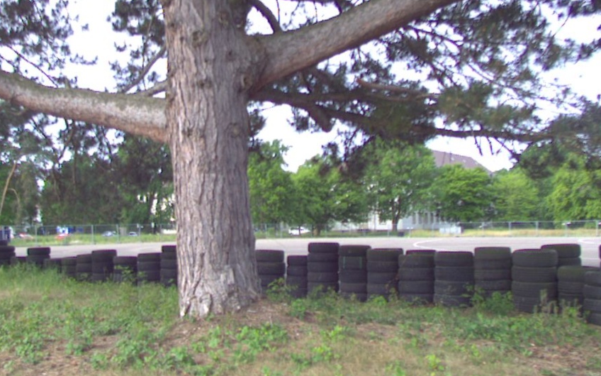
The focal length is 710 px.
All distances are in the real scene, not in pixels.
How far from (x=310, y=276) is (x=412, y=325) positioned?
5592 mm

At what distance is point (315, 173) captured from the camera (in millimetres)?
13586

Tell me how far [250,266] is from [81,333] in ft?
6.89

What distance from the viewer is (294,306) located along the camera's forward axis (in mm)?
8268

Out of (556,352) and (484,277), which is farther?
(484,277)

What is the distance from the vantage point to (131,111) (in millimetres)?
9137

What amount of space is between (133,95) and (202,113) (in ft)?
13.0

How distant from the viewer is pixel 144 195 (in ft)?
49.5

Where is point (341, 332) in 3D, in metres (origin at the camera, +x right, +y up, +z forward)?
(0.40, -1.42, 7.21)

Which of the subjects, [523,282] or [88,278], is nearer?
[523,282]

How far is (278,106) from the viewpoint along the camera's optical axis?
10576 millimetres

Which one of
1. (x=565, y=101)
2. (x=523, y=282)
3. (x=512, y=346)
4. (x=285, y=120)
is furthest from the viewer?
(x=285, y=120)

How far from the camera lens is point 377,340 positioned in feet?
22.6

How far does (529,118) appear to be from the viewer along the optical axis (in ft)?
25.3

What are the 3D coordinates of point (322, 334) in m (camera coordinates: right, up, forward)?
(0.20, -1.38, 6.88)

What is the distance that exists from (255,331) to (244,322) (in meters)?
0.39

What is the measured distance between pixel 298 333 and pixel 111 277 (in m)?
7.69

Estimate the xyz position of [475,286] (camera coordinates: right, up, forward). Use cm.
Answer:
(294, -164, 1251)

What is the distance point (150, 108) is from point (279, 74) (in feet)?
5.84

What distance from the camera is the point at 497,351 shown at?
21.9 ft

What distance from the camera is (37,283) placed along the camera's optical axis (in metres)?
15.8

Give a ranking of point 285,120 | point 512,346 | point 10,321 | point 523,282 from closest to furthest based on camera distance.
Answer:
1. point 512,346
2. point 10,321
3. point 523,282
4. point 285,120

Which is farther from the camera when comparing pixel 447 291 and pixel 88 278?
pixel 88 278
